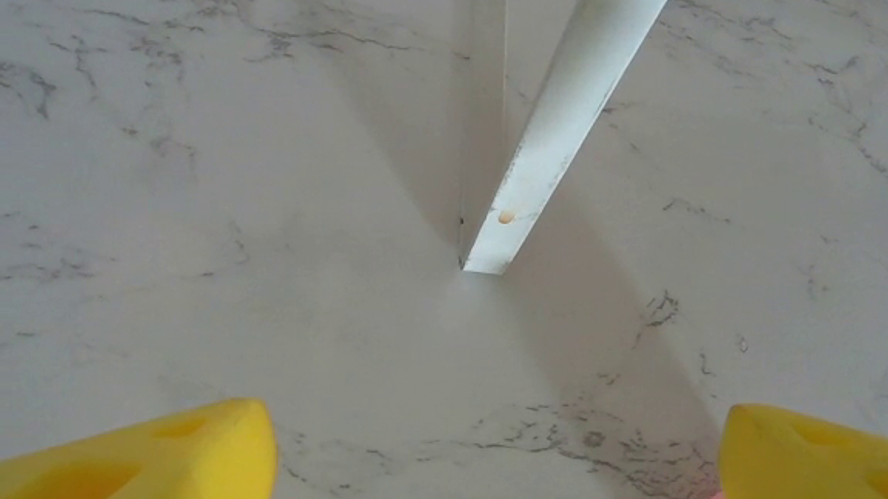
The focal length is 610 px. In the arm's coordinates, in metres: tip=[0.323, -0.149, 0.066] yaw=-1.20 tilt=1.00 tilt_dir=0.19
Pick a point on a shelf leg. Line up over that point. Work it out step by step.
Shelf leg: at (603, 48)
Spot straight below the gripper: (434, 470)
Offset right in the picture ≈ 0.008 m
Offset up in the picture ≈ 0.053 m
Picture right, in the arm's axes = (cos(yaw), sin(yaw)) = (cos(-1.20), sin(-1.20)) = (0.362, -0.932)
Picture up, in the arm's axes = (-sin(yaw), cos(yaw)) = (0.932, 0.362)
Move = offset right · picture right + offset up · picture up = 0.008 · (0.362, -0.932) + 0.053 · (0.932, 0.362) = (0.052, 0.012) m
New position = tip + move = (0.323, -0.149) + (0.052, 0.012) = (0.375, -0.137) m
Length of the move = √(0.052² + 0.012²) = 0.053 m
Lined up before the move (within 0.02 m)? 0.053 ≥ 0.02, so no
